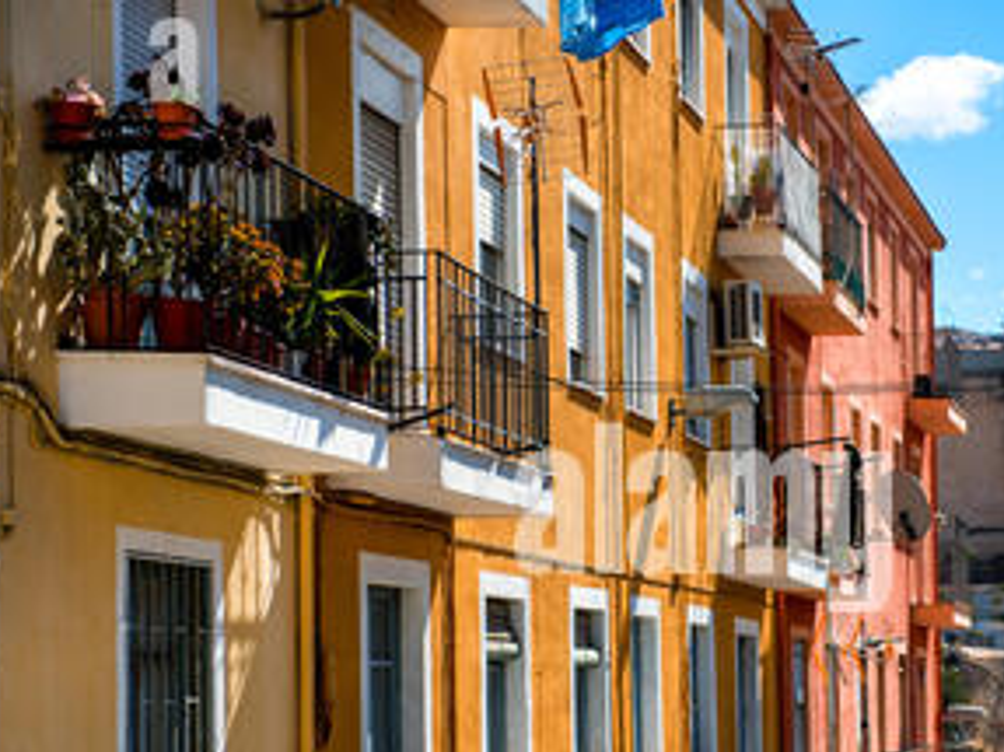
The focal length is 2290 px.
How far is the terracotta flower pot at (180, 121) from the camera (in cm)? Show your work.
Endpoints: (153, 120), (203, 120)
True size ≈ 21.2 cm
Size in the image = 203 − 153 = 50 px
Depth = focal length × true size ÷ size in the image = 2290 × 21.2 ÷ 50 = 971.0 cm
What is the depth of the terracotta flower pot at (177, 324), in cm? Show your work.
Endpoints: (180, 296), (180, 352)
True size ≈ 24.0 cm
Size in the image = 352 − 296 = 56 px
Depth = focal length × true size ÷ size in the image = 2290 × 24.0 ÷ 56 = 981.4 cm
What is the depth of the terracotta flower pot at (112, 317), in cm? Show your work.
Endpoints: (112, 286), (112, 348)
True size ≈ 26.7 cm
Size in the image = 348 − 286 = 62 px
Depth = focal length × true size ÷ size in the image = 2290 × 26.7 ÷ 62 = 986.2 cm
